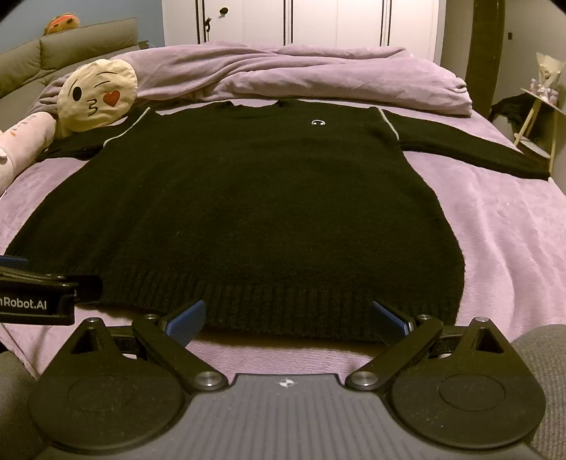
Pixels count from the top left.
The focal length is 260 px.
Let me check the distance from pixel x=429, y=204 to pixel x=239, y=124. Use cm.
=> About 39 centimeters apart.
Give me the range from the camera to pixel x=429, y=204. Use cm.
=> Maybe 26 centimeters.
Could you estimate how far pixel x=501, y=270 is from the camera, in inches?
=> I'd say 8 inches.
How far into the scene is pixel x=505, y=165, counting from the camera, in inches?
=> That's 15 inches.
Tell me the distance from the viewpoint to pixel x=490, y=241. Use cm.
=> Looks like 23 centimeters.
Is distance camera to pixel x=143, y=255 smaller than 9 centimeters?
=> No
